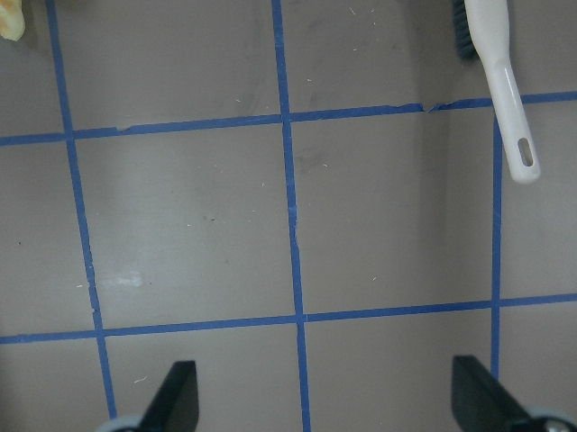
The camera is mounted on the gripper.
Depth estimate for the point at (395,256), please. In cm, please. 49.7 centimeters
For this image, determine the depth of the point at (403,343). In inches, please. 20.3 inches
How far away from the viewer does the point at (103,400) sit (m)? 0.528 meters
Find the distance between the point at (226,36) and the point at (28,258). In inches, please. 13.7 inches
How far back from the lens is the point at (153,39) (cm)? 45.3 centimeters
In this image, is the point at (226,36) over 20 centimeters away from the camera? yes
